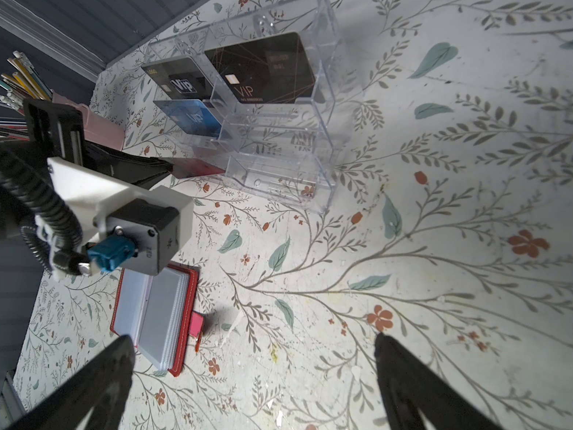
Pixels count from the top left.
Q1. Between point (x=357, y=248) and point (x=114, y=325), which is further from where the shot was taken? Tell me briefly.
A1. Of point (x=114, y=325) and point (x=357, y=248), the camera is farther from point (x=114, y=325).

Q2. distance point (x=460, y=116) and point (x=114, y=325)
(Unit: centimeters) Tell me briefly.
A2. distance from point (x=460, y=116) to point (x=114, y=325) is roughly 43.1 centimetres

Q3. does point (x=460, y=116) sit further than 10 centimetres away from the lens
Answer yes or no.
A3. yes

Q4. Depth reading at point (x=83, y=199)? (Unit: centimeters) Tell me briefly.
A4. The estimated depth of point (x=83, y=199) from the camera is 12.4 centimetres.

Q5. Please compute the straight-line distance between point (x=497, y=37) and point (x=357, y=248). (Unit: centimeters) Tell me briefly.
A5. The Euclidean distance from point (x=497, y=37) to point (x=357, y=248) measures 16.3 centimetres.

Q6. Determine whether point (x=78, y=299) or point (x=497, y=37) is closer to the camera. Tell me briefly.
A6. Depth-wise, of point (x=78, y=299) and point (x=497, y=37), the nearer is point (x=497, y=37).

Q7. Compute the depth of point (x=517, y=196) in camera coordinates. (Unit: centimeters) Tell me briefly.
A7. Seen from the camera, point (x=517, y=196) lies at a depth of 16.2 centimetres.

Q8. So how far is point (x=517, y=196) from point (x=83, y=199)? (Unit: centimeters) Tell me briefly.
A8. The distance from point (x=517, y=196) to point (x=83, y=199) is 25.1 centimetres.

